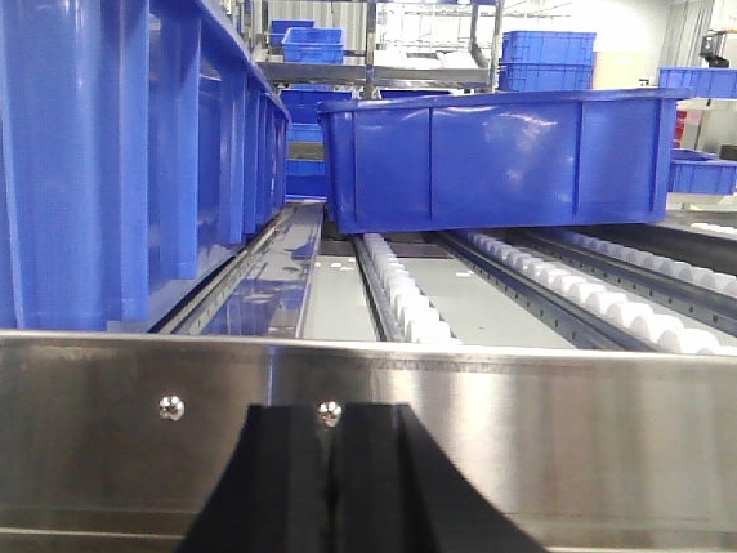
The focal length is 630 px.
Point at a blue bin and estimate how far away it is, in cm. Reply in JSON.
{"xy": [580, 156], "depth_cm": 81.3}
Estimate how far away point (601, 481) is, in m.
0.23
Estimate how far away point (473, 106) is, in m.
0.81
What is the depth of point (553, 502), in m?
0.23
